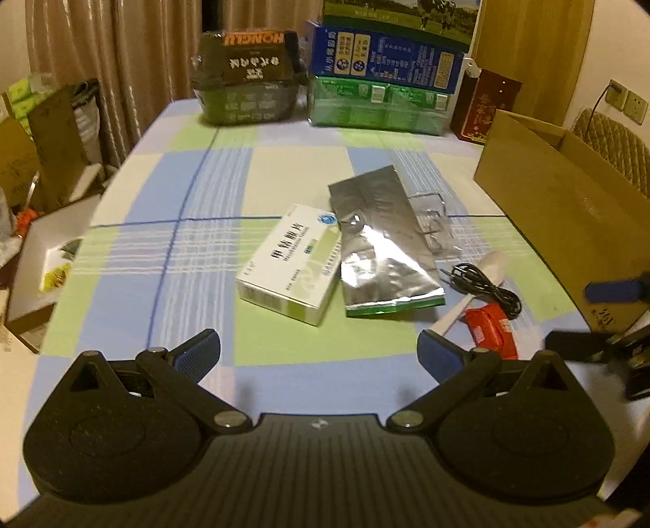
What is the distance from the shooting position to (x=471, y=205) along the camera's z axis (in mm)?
393

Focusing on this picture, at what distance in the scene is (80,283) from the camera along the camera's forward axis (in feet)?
0.791

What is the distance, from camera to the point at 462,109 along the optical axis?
533 mm

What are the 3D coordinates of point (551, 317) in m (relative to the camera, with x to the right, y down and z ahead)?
(0.259, 0.065, 0.264)

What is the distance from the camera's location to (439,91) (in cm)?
48.4

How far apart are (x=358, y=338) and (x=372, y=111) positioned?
0.431m

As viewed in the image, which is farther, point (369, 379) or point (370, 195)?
point (370, 195)

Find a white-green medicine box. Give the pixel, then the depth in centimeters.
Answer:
[291,263], 25.5 centimeters

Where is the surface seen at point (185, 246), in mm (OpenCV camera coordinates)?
(-140, -15, 291)

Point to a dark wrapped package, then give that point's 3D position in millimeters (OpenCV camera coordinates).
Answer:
[248,85], at (-121, -290, 432)

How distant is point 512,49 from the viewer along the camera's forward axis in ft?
1.879

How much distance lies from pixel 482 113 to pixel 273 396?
0.621 m

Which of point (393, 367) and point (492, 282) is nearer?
point (393, 367)

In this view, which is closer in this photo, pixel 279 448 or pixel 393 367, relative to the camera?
pixel 279 448

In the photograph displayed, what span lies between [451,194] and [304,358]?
322 millimetres

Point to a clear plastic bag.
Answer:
[434,227]

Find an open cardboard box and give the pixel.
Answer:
(568, 219)

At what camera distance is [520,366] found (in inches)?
3.12

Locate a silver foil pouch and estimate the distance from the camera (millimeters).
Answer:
[379,243], 264 millimeters

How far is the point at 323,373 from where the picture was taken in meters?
0.214

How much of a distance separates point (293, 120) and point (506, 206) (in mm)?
404

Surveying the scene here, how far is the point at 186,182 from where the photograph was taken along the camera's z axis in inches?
14.39
